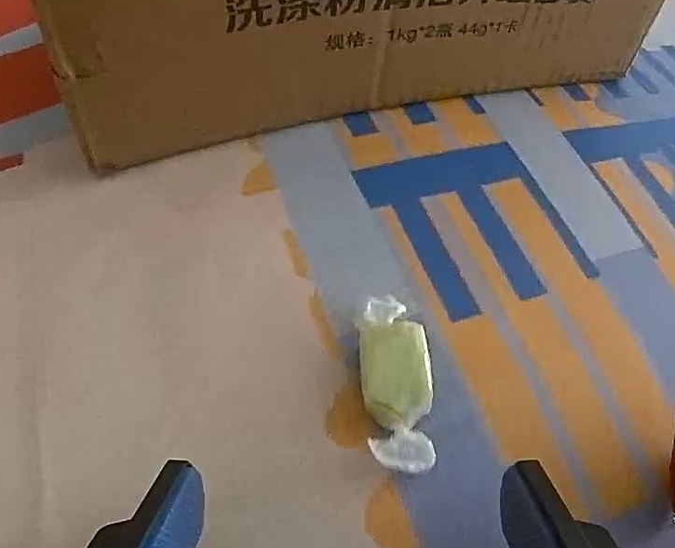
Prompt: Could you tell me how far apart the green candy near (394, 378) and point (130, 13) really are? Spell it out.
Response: twelve centimetres

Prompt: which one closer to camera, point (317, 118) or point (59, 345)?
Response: point (59, 345)

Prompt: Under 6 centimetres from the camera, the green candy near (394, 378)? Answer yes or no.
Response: no

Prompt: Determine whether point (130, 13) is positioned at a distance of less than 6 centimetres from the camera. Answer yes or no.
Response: no

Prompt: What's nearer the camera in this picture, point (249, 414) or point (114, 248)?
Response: point (249, 414)

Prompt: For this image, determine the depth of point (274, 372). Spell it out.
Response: fifteen centimetres

